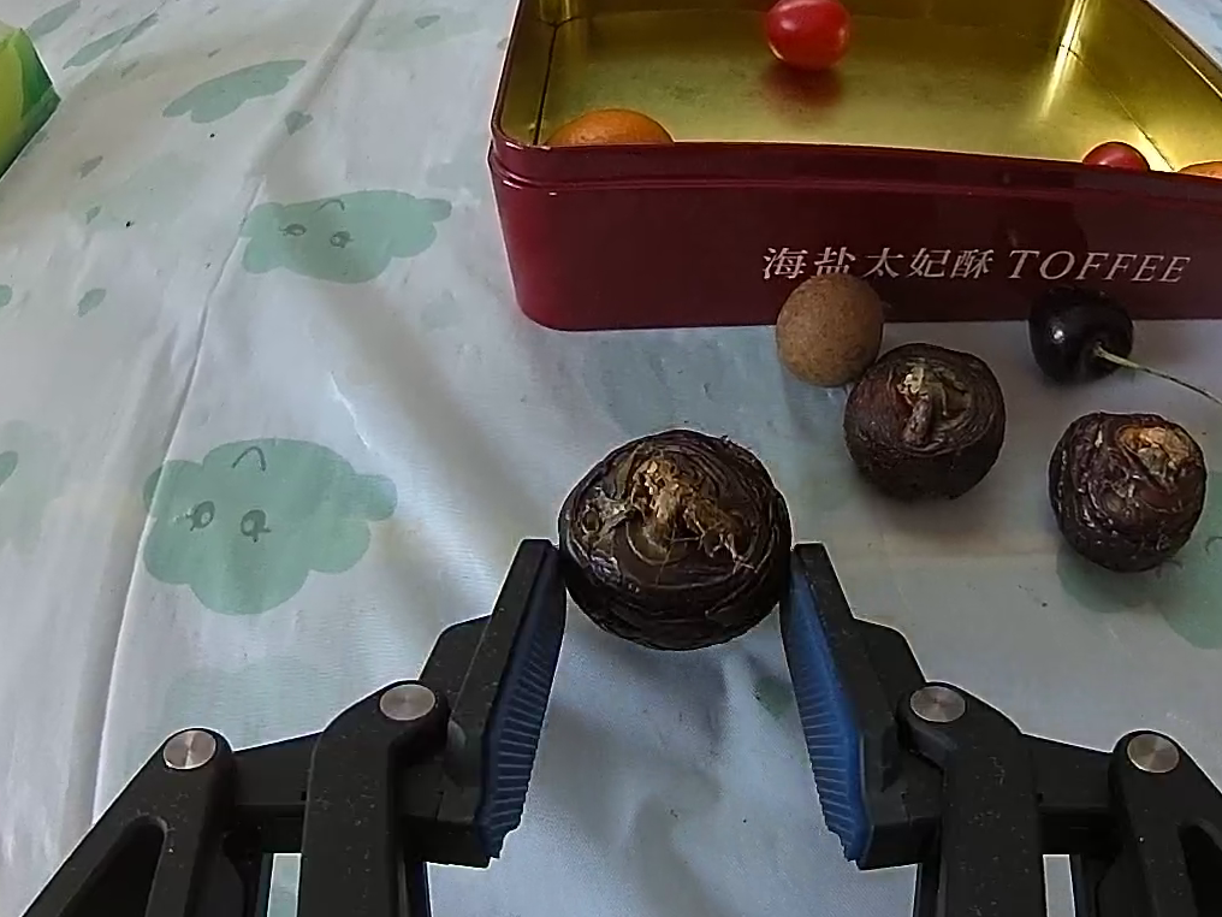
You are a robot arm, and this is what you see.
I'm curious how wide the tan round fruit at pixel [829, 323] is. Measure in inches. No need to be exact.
1 inch
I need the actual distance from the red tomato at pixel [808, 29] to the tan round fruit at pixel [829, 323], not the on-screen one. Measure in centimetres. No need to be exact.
14 centimetres
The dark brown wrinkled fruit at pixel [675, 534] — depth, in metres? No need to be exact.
0.11 metres
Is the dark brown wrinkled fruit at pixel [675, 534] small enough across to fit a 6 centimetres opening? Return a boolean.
True
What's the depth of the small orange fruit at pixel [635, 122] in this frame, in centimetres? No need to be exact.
18 centimetres
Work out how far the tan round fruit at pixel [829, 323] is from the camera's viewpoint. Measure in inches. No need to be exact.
6 inches
